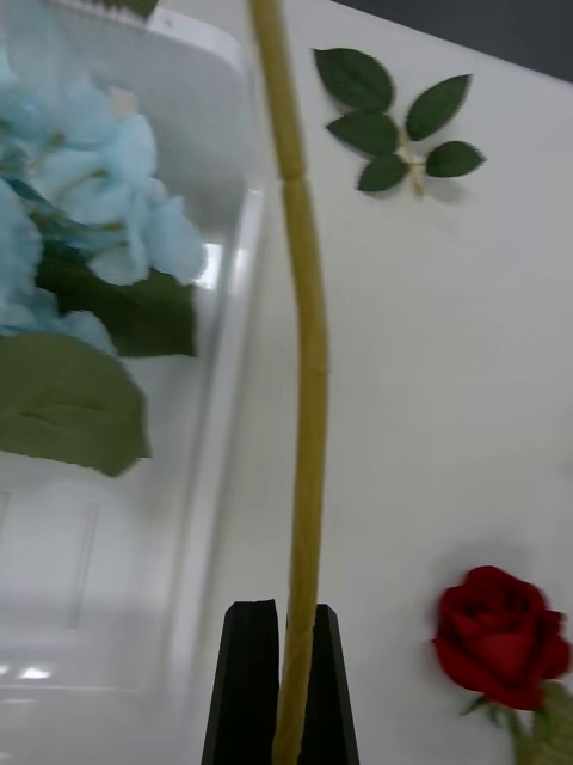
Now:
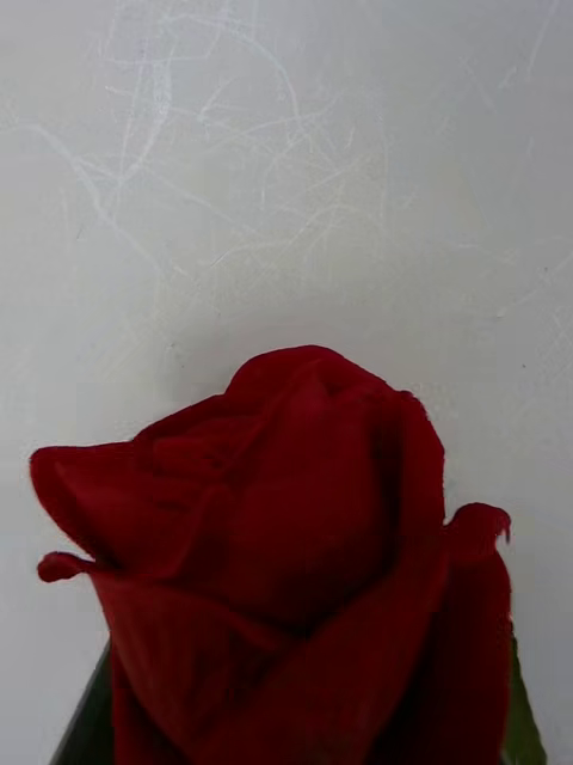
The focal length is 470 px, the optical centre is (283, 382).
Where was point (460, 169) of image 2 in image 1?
[474, 498]
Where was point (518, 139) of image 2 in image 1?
[489, 490]
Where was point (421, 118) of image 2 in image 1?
[464, 481]
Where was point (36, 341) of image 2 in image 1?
[344, 549]
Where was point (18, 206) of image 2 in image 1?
[342, 501]
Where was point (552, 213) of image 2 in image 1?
[498, 513]
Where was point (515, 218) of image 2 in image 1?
[488, 514]
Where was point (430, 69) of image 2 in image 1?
[467, 466]
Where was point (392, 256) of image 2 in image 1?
[454, 525]
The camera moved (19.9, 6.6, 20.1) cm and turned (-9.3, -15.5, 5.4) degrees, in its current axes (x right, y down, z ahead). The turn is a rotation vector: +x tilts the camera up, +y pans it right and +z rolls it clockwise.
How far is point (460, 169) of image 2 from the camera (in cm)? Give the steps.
Same point in image 1: (474, 498)
Lens distortion: small
Corrected for the turn = (474, 498) rotated by (9.3, 15.5, -5.4) degrees = (646, 404)
Shift in y = 404 − 169 = 235 px
Pixels from centre = 404 − 382 = 22 px
Depth = (focal length × move down − pixels from centre × move ahead) ÷ shift = (470 × 6.6 − 22 × 20.1) ÷ 235 = (3102 − 442.2) ÷ 235 = 2659.8 ÷ 235 = 11.3 cm
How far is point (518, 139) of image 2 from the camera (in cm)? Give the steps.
Same point in image 1: (489, 490)
Lens distortion: small
Corrected for the turn = (489, 490) rotated by (9.3, 15.5, -5.4) degrees = (666, 394)
Shift in y = 394 − 139 = 255 px
Pixels from centre = 394 − 382 = 12 px
Depth = (focal length × move down − pixels from centre × move ahead) ÷ shift = (470 × 6.6 − 12 × 20.1) ÷ 255 = (3102 − 241.2) ÷ 255 = 2860.8 ÷ 255 = 11.2 cm
